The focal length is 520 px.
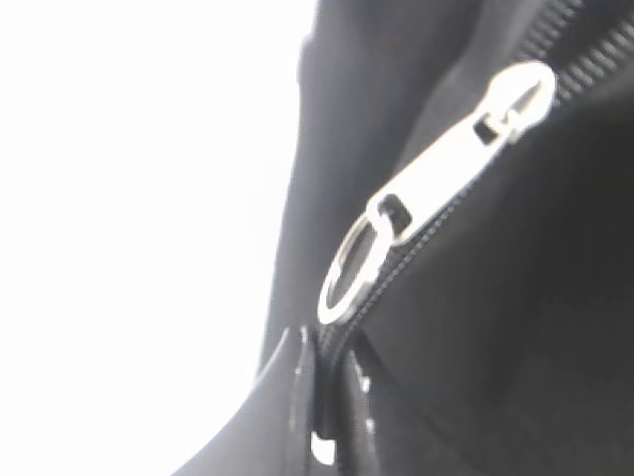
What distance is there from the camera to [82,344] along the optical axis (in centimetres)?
18.7

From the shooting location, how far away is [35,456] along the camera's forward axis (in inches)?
6.47

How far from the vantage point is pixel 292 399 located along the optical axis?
8.7 centimetres

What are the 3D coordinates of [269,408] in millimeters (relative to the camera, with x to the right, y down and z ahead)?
(-7, 27, 84)

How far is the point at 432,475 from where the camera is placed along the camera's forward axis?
6.7 centimetres

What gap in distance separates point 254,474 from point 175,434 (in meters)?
0.117

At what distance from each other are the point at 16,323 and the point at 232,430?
0.148 meters

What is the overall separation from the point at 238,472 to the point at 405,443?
0.024 metres

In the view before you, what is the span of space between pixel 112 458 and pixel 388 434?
0.121 metres

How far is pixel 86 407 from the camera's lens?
174mm

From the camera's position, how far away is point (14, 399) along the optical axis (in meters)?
0.175

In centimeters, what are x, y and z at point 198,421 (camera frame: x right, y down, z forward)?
(-3.9, 6.1, 17.6)

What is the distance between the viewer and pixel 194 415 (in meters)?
0.177

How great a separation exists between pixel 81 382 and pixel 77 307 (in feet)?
0.101

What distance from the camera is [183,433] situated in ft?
0.567

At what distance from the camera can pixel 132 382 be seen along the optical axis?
0.590 ft

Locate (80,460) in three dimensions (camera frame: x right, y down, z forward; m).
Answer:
(-0.073, 0.068, 0.165)
